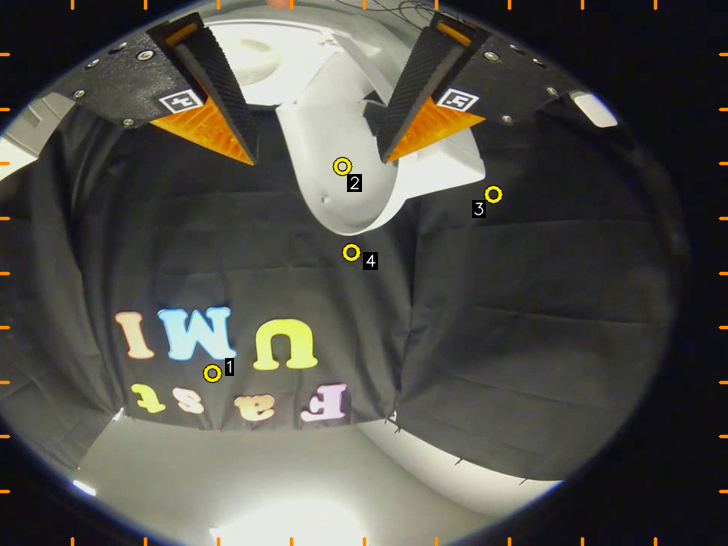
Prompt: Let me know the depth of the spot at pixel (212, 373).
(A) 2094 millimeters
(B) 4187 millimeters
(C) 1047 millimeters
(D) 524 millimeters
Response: (C)

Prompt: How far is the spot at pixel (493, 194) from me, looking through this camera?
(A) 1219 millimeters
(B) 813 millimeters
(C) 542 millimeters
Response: (B)

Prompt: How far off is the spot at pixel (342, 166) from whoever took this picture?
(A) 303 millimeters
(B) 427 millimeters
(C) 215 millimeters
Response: (B)

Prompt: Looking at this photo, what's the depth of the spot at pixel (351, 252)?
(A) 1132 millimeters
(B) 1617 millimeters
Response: (A)

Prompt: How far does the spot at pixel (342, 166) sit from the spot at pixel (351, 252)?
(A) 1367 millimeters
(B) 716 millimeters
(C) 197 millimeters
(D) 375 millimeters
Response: (B)

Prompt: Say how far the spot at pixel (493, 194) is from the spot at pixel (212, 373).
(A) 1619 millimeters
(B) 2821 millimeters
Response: (A)

